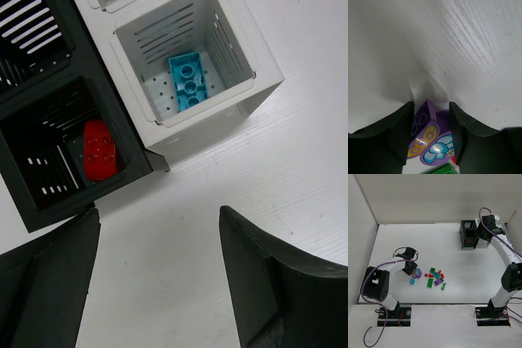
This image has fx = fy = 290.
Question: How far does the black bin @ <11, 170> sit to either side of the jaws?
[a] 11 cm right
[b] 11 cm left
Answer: [b]

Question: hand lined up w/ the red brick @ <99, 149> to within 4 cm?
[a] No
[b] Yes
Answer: [a]

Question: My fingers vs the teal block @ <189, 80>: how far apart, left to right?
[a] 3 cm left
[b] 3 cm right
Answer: [b]

